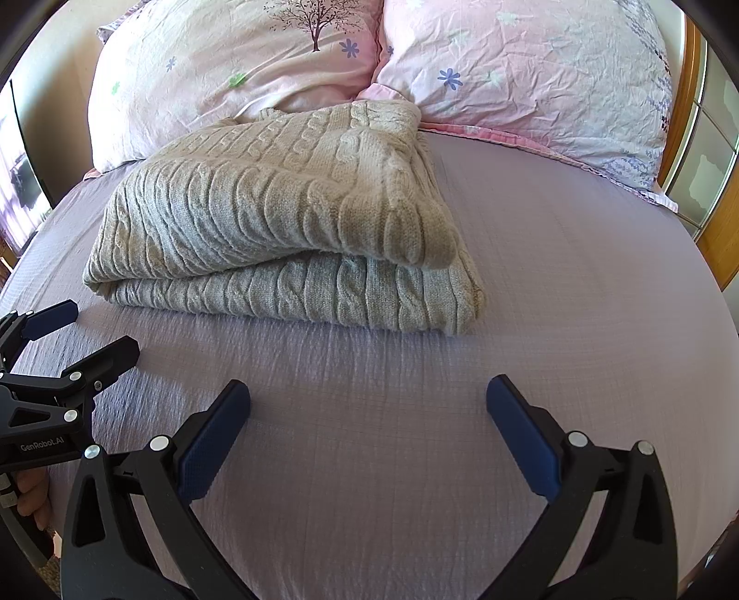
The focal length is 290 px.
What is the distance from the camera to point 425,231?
0.088 m

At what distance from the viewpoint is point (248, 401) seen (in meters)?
0.104

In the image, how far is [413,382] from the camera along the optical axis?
4.42 inches

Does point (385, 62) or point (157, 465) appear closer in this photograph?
point (157, 465)

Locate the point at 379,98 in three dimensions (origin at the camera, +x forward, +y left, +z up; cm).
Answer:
(25.0, -1.2, 21.7)

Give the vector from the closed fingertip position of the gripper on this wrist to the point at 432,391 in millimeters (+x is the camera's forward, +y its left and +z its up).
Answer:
(-18, -25, -1)

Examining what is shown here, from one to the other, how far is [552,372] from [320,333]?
112 millimetres

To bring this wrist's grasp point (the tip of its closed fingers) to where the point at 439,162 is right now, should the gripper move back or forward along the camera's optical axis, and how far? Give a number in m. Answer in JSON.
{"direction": "forward", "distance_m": 0.100}

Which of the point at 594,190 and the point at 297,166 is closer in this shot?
the point at 297,166

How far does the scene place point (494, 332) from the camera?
12.6 centimetres

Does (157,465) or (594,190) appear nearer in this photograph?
(157,465)

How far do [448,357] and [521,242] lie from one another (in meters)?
0.103

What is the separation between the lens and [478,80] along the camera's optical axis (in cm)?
20.9

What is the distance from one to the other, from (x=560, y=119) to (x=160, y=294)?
39.0cm

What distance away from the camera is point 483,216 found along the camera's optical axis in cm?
18.0

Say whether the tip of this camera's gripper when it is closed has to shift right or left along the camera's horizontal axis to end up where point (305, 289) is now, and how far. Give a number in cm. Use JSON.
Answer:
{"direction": "left", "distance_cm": 2.8}

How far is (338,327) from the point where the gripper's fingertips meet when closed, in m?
0.028

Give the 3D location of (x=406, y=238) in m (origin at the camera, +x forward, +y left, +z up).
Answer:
(0.088, -0.012, 0.019)

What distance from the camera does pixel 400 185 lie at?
94 millimetres

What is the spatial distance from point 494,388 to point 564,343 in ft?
0.184

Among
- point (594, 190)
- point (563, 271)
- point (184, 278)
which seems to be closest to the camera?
point (184, 278)

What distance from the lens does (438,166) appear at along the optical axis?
22.3 centimetres

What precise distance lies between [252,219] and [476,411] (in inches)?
4.59

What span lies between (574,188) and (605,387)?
0.220 meters

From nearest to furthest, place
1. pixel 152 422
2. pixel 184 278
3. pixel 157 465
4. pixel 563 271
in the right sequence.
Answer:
pixel 157 465, pixel 152 422, pixel 184 278, pixel 563 271

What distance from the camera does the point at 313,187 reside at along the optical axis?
0.092 m

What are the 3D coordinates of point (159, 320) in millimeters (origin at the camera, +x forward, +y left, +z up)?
(130, 119, -12)
